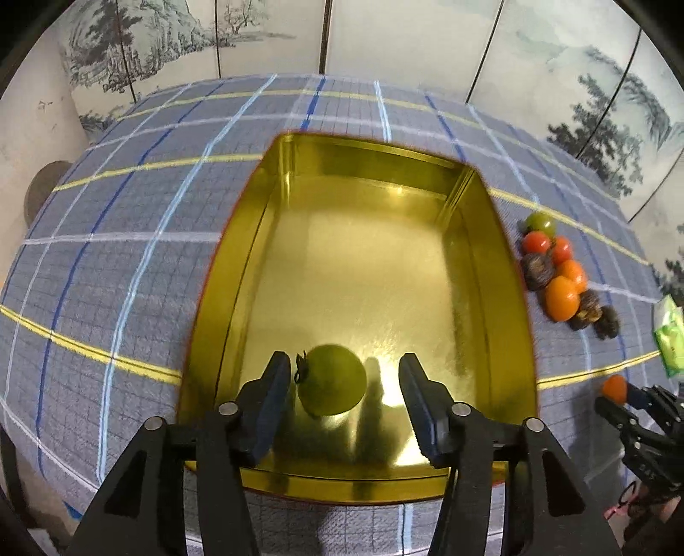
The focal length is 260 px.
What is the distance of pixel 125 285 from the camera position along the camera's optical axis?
6.18 inches

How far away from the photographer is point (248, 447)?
63 mm

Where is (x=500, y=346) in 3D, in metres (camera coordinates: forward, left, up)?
(0.150, -0.106, -0.038)

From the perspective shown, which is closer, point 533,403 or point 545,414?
point 533,403

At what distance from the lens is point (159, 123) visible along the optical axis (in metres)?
0.282

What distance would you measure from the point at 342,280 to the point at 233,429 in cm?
12.5

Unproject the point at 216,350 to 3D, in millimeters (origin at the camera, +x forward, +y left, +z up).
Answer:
(129, 68, -33)

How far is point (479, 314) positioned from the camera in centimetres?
17.9

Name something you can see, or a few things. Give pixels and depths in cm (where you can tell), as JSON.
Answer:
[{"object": "painted folding screen", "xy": [384, 38]}, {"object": "gold-lined tin", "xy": [505, 265], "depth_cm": 15.5}, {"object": "green packet", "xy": [671, 337]}, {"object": "green fruit", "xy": [332, 380], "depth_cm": 11.7}]

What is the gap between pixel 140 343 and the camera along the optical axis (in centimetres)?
14.0

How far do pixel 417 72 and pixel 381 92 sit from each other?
1.410 feet

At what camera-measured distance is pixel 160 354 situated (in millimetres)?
139

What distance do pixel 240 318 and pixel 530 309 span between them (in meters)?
0.232

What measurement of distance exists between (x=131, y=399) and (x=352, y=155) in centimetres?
25.2

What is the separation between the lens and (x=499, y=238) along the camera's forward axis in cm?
16.2

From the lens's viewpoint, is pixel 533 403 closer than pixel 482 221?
Yes

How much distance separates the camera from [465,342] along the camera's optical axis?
0.547ft

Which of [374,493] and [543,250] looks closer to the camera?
[374,493]
